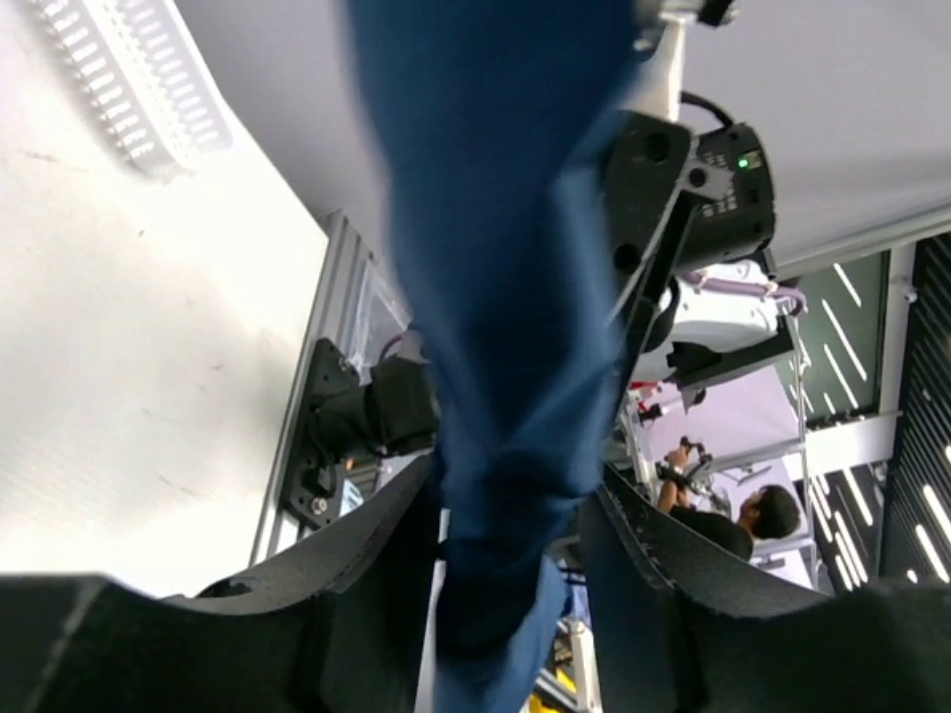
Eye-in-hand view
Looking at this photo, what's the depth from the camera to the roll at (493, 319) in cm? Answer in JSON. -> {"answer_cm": 6.8}
